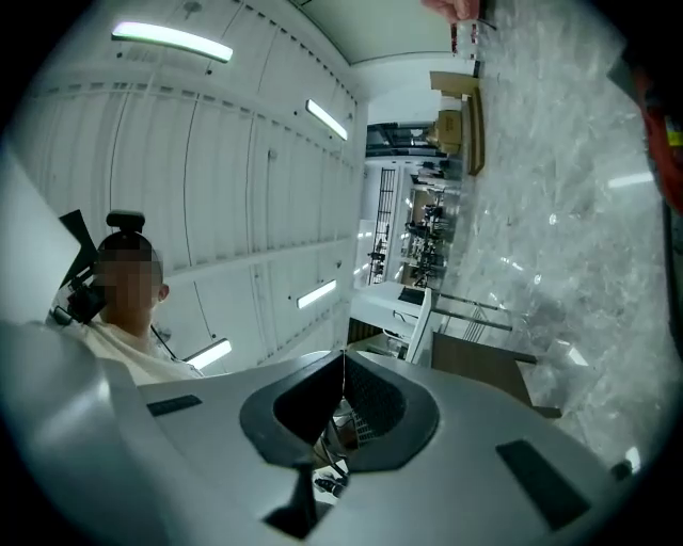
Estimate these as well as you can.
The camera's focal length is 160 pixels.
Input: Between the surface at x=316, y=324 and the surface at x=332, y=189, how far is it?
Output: Approx. 120.7 inches.
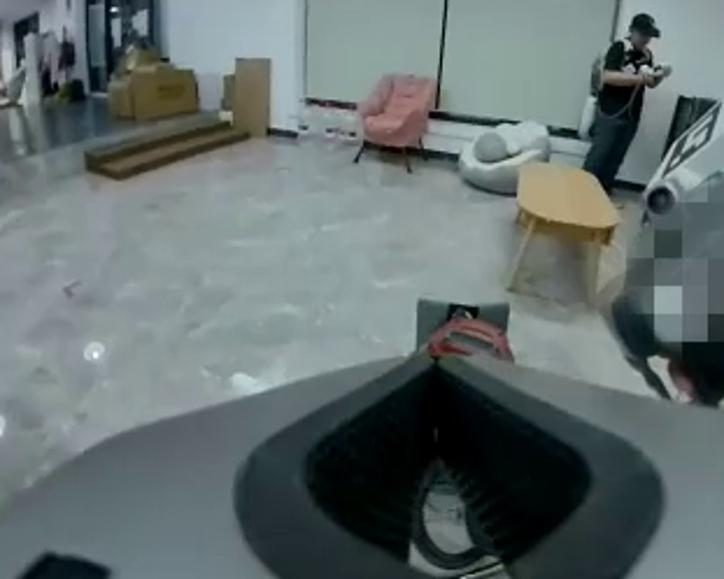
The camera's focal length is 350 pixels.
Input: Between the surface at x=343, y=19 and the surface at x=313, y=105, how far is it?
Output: Approx. 41.2 inches.
